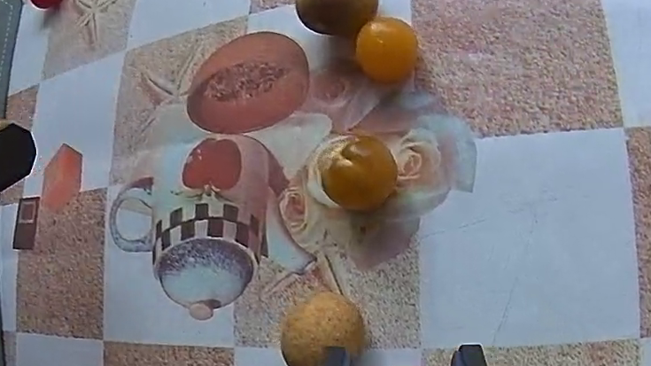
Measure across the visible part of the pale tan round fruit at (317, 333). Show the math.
Real size ≈ 2.5 cm
Edge pixels: (282, 353), (359, 311)
Size in pixels = √((359 − 282)² + (353 − 311)²) = 88 px
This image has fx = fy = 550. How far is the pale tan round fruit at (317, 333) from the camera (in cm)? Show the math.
Distance = focal length × real size / size in pixels = 550 × 2.5 / 88 = 15.6 cm
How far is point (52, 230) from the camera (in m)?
0.212
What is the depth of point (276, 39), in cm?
19.3
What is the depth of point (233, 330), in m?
0.180
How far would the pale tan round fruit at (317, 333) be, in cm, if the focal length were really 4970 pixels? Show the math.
Distance = focal length × real size / size in pixels = 4970 × 2.5 / 88 = 141.2 cm
